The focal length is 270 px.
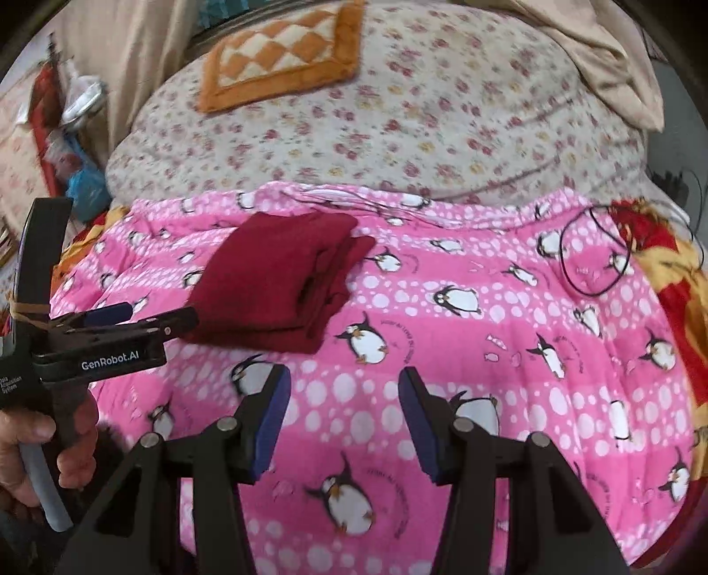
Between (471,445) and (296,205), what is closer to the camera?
(471,445)

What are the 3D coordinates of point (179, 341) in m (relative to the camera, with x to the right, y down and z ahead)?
(-0.194, 0.047, 0.280)

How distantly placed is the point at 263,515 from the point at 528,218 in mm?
527

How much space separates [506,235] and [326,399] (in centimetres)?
37.2

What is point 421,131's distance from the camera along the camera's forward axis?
417mm

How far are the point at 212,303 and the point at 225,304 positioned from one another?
0.021 m

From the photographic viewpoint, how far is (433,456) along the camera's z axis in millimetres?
66

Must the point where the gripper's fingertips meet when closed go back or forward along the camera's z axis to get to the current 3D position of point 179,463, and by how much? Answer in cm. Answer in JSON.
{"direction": "back", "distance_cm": 7.1}

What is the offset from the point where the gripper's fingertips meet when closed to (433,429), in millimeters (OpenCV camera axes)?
(27, 2, -57)

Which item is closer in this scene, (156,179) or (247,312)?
(247,312)

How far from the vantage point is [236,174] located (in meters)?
0.522

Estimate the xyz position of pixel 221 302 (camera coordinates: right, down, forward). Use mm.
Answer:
(-137, 0, 284)

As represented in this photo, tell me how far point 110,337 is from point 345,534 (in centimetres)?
19.2

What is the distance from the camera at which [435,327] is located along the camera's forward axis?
24.8 centimetres

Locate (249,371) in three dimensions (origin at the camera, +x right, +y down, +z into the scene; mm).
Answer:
(-86, 64, 234)

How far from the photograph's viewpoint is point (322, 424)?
0.194 meters

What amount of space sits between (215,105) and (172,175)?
23.4cm

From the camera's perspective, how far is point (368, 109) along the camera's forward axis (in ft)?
1.421

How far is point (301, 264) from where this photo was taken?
0.292m

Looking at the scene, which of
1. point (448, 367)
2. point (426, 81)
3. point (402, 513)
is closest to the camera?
point (402, 513)

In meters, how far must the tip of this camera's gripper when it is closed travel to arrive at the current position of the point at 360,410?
0.086

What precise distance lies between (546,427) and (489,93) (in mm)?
564

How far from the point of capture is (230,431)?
7.0cm

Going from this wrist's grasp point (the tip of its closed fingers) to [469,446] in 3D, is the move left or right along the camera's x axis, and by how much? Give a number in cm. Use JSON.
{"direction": "right", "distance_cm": 3.5}

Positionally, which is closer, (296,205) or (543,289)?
(543,289)

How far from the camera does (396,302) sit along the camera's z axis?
285 mm

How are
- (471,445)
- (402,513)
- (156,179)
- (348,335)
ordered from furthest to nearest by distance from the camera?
(156,179)
(348,335)
(402,513)
(471,445)
